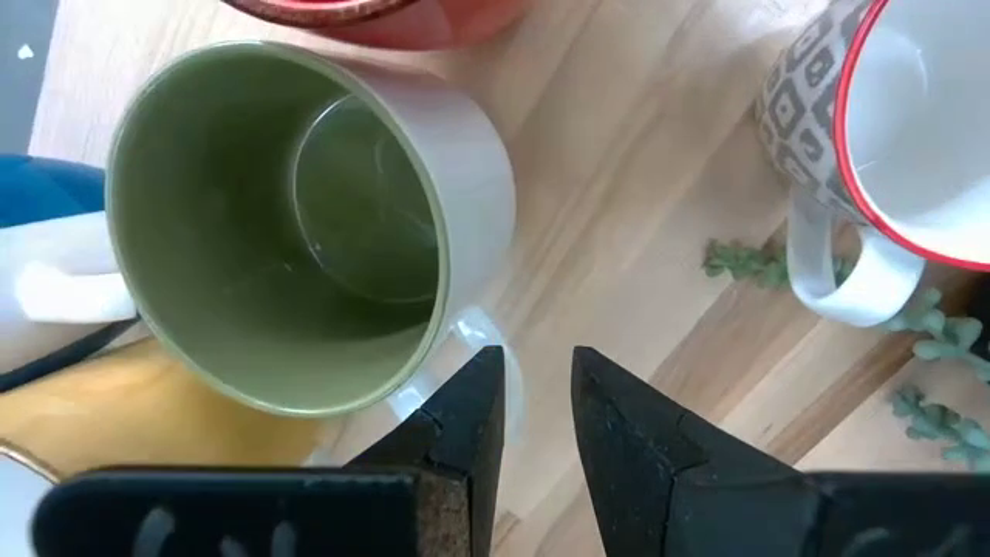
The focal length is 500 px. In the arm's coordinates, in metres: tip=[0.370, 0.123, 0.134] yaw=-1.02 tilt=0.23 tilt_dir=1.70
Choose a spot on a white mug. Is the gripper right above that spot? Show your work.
White mug: at (874, 99)
Where the gripper would land: (581, 250)
Gap right in the picture ≈ 0.115 m
Gap up in the picture ≈ 0.068 m
Picture right, in the arm's axes = (cos(yaw), sin(yaw)) = (cos(-1.02), sin(-1.02)) = (0.523, -0.852)
Picture up, in the arm's axes = (-sin(yaw), cos(yaw)) = (0.852, 0.523)
Move = gap right × picture right + gap up × picture up = 0.115 × (0.523, -0.852) + 0.068 × (0.852, 0.523) = (0.118, -0.062) m
Target = tip + move = (0.370, 0.123) + (0.118, -0.062) = (0.488, 0.061) m
Distance to move = √(0.118² + (-0.062)²) = 0.133 m
Lined up (within 0.02 m)? 0.133 ≥ 0.02, so no
